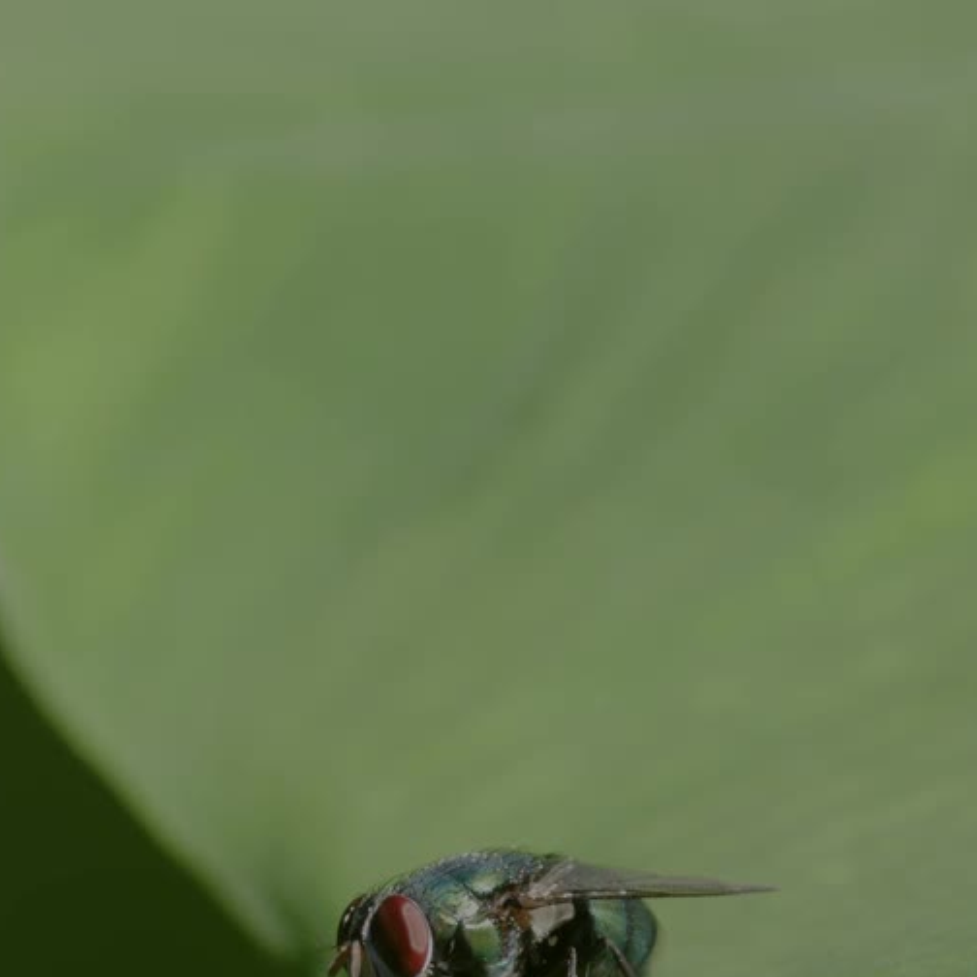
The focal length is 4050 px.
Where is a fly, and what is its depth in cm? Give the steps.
Location: (503, 945)
Edge pixels: (330, 974), (770, 890)
Apparent size = √((770 − 330)² + (974 − 890)²) = 448 px
True size ≈ 1.1 cm
Distance from the camera = focal length × true size ÷ apparent size = 4050 × 1.1 ÷ 448 = 9.9 cm
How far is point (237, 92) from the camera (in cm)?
9.2
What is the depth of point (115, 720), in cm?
8.0
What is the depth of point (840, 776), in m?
0.080
